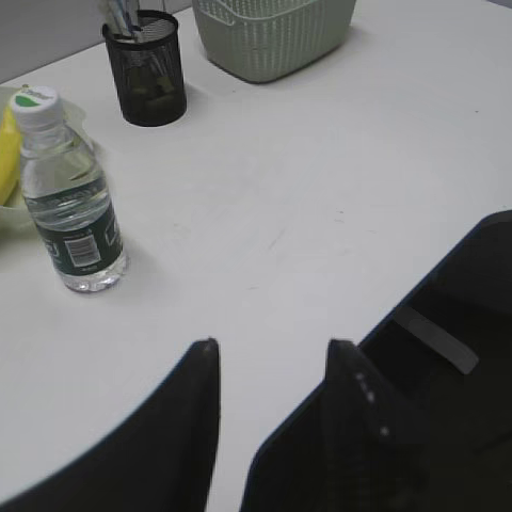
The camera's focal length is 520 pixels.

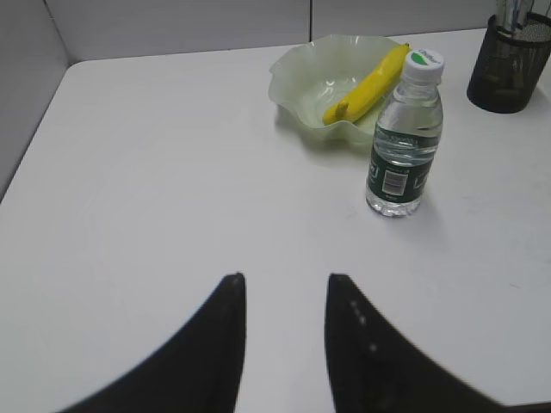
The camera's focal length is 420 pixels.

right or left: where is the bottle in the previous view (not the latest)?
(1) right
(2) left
(2)
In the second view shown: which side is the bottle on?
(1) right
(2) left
(1)
